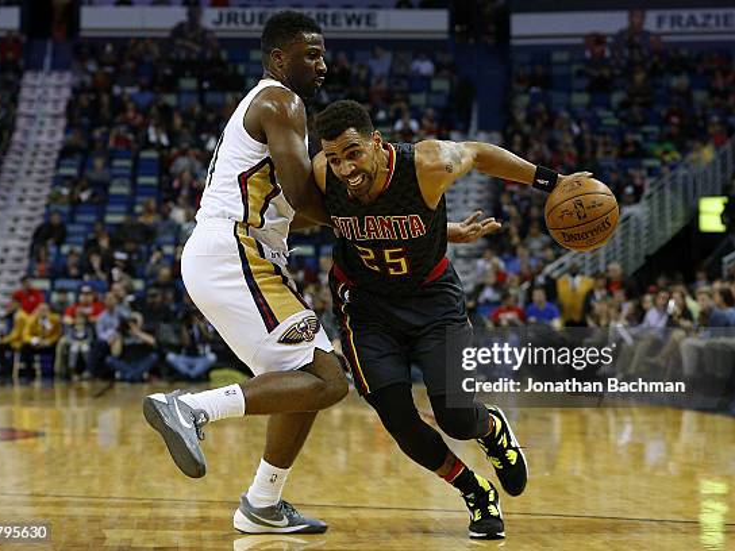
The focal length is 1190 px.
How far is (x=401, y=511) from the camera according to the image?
17.1 ft

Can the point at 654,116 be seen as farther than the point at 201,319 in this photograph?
Yes

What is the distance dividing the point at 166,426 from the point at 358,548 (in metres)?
0.84

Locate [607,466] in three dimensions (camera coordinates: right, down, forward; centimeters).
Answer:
(138, 110, 683)

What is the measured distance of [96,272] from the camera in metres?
16.5

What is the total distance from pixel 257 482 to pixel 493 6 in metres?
20.2

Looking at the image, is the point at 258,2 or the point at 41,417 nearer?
the point at 41,417

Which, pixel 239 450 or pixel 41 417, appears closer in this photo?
pixel 239 450

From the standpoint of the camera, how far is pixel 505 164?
4725mm

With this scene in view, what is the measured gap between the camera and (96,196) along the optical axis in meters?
18.8

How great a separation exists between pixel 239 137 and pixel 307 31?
51 cm

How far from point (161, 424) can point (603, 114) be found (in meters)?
17.9

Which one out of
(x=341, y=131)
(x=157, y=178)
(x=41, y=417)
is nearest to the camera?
(x=341, y=131)

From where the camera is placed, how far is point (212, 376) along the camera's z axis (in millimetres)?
14249

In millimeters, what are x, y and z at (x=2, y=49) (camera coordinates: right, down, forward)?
(-6992, -4330, 22696)

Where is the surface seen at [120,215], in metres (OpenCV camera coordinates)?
(-3.87, -0.94, 18.59)

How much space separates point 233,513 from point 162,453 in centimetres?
232

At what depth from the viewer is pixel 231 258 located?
4537mm

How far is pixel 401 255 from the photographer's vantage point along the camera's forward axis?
471 cm

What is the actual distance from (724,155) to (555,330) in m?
7.45

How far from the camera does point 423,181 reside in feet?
15.3

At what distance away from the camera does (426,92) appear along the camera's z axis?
22012 millimetres

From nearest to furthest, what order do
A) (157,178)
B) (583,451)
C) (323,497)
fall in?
(323,497)
(583,451)
(157,178)
